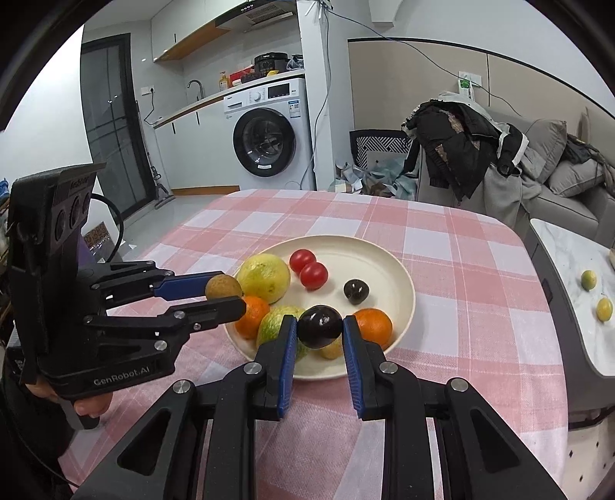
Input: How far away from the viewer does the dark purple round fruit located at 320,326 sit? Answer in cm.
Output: 11.9 cm
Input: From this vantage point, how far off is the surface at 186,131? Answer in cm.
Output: 180.1 cm
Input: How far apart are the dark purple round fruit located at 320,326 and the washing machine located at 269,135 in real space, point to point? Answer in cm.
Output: 181.4 cm
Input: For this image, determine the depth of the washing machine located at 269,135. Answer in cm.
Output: 157.0 cm
